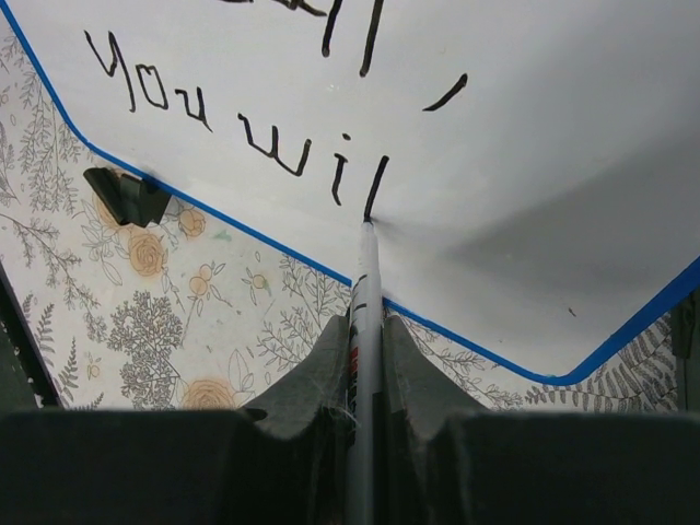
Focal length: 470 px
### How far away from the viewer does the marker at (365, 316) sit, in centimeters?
13.8 centimeters or so.

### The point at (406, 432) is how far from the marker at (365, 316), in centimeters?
Straight line: 7.4 centimeters.

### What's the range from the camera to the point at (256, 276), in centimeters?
Maybe 28.0 centimeters.

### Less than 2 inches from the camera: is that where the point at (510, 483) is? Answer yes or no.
Yes.

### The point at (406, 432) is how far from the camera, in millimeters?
65 millimeters or so.

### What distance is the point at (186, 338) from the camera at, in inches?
Roughly 11.7 inches from the viewpoint.

